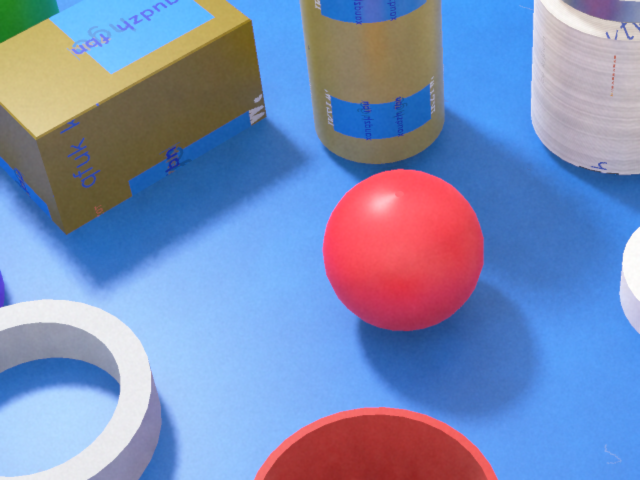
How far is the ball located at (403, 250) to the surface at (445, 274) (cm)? Roughly 2.0 cm.
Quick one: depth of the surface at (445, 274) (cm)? Roughly 56.6 cm.
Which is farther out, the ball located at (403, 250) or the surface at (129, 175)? The surface at (129, 175).
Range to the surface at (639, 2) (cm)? Roughly 58.2 cm.
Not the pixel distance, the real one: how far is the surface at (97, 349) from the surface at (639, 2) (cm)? Roughly 26.5 cm.
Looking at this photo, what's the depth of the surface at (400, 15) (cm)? Roughly 60.8 cm.
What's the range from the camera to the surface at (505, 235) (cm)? Roughly 64.0 cm.
